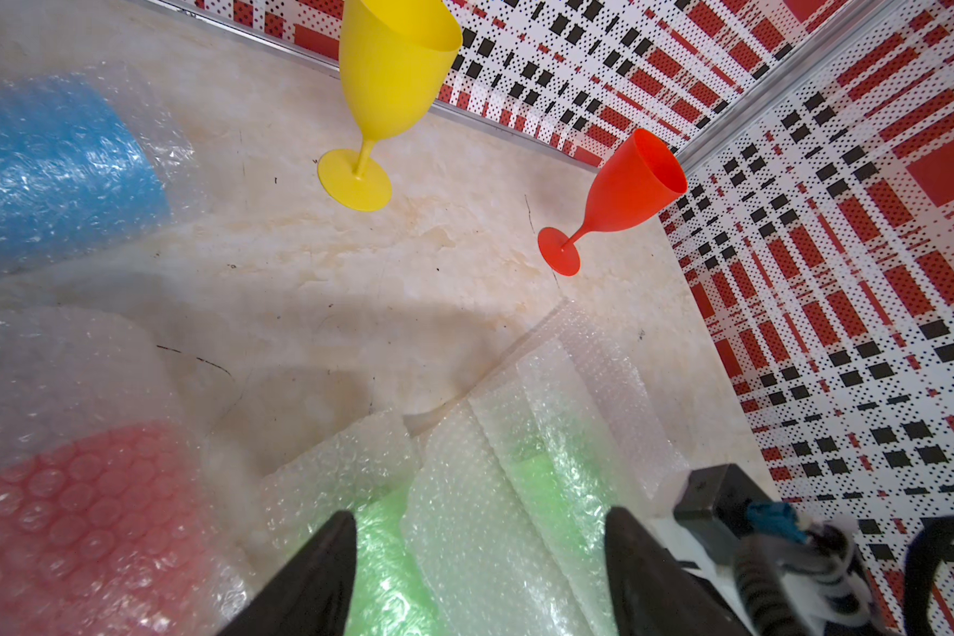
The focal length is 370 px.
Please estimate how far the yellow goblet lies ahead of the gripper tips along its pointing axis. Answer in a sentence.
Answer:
That'd be 9.2 inches.
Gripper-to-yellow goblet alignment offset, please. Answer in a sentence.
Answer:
Shift it 2.0 inches to the left and 5.4 inches up.
